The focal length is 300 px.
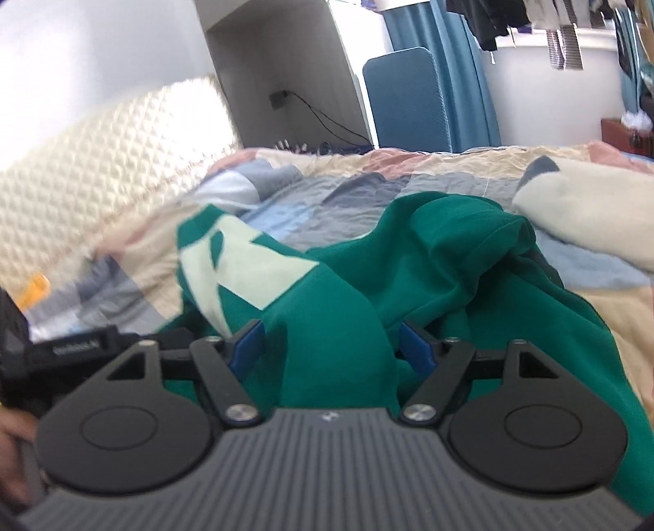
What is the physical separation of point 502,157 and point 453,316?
57.6cm

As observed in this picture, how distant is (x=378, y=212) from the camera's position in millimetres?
595

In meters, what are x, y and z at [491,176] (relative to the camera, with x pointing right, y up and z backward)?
(0.343, 0.171, -0.576)

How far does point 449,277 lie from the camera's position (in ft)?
0.844

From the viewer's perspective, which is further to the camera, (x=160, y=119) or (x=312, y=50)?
(x=312, y=50)

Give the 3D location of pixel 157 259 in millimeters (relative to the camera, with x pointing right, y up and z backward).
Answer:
(-416, -10, -629)

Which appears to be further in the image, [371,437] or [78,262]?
[78,262]

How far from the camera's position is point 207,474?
3.9 centimetres

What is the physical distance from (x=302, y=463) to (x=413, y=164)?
801 millimetres

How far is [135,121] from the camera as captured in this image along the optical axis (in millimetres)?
886

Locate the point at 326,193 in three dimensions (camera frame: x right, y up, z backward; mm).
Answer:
(-18, 162, -779)

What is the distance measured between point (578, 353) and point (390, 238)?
0.229m

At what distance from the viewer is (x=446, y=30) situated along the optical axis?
162.2 cm

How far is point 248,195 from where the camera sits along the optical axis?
78.3 centimetres

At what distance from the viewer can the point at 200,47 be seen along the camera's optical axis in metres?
1.156

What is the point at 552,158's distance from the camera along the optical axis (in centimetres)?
45.1

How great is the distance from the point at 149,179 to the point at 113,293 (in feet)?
1.965

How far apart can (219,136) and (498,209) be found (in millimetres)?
1276

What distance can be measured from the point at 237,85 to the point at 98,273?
3.834 ft

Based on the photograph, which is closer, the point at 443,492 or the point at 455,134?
the point at 443,492

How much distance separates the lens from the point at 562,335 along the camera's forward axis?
17.4 cm

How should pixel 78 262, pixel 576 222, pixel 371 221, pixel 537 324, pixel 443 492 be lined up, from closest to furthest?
pixel 443 492, pixel 537 324, pixel 576 222, pixel 371 221, pixel 78 262

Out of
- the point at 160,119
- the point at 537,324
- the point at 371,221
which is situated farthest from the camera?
the point at 160,119
